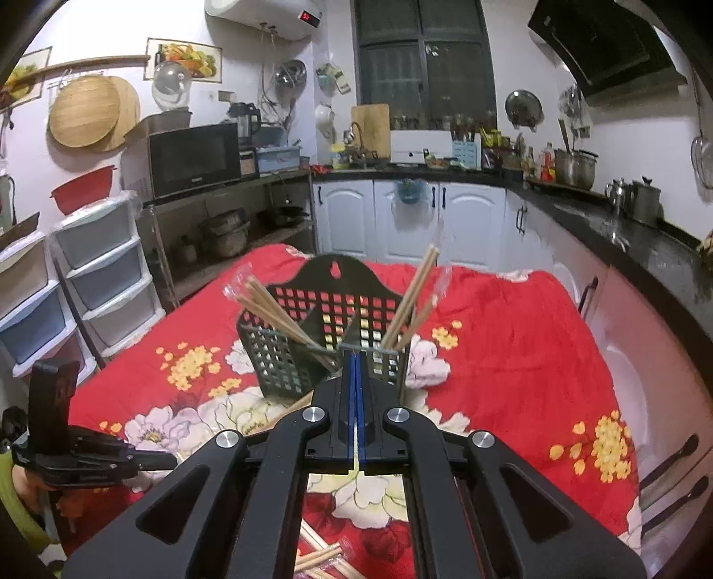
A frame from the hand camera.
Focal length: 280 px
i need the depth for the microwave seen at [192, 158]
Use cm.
83.1 cm.

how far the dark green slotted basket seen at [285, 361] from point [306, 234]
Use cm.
168.3 cm.

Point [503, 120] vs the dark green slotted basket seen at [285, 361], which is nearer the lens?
The dark green slotted basket seen at [285, 361].

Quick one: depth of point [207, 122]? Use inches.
48.1 in.

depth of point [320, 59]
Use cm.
161.0 cm.

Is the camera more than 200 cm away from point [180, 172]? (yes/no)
No.

